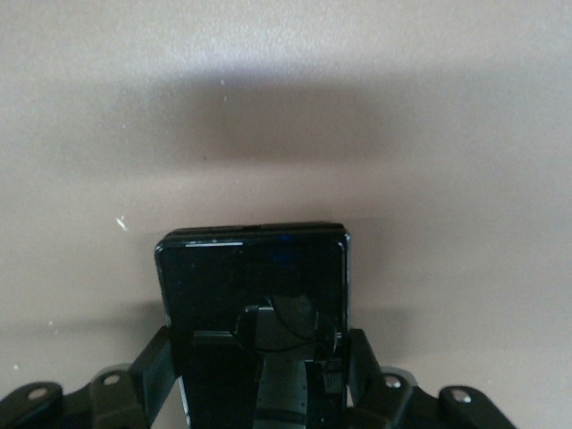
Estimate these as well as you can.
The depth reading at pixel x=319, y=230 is 12cm.
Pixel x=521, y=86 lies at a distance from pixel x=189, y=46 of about 12cm.
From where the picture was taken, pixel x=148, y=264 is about 14cm away.
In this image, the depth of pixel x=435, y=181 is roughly 13cm.
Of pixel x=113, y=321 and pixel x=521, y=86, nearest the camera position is pixel x=521, y=86.
